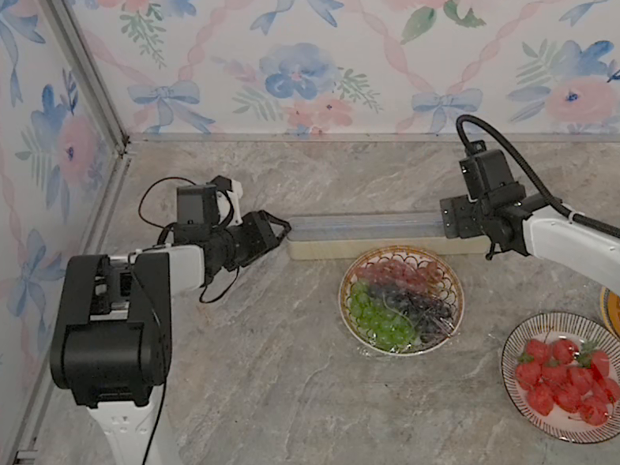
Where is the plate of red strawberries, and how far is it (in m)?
(571, 377), 0.871 m
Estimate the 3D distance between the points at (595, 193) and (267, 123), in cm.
67.7
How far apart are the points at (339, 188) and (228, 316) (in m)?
0.33
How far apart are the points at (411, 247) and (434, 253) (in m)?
0.04
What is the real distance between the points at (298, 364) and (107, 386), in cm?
42.3
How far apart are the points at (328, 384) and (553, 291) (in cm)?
41.3
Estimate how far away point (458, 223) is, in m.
0.93
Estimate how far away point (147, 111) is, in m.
1.23
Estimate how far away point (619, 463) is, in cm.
83.6
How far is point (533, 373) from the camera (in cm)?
87.6
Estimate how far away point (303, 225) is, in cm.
101.8
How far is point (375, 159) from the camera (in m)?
1.21
